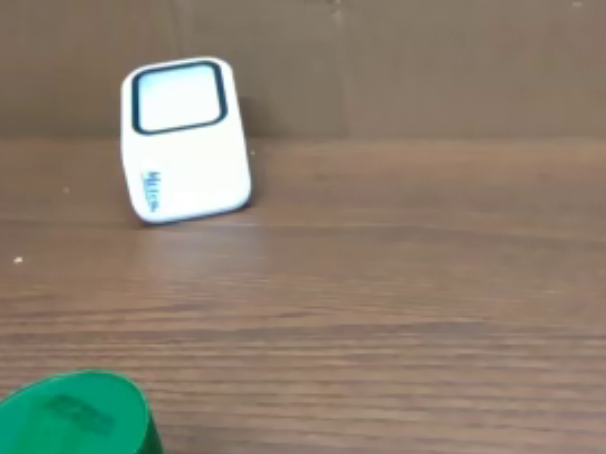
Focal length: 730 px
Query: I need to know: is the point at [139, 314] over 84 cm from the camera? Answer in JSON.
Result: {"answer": false}
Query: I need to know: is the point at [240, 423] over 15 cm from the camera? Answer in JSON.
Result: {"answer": true}
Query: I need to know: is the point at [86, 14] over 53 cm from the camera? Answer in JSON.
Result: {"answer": true}
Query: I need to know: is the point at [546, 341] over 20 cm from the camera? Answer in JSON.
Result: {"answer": true}
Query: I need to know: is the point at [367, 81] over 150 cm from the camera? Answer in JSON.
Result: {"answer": false}
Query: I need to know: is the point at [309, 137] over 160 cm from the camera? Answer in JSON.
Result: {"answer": false}
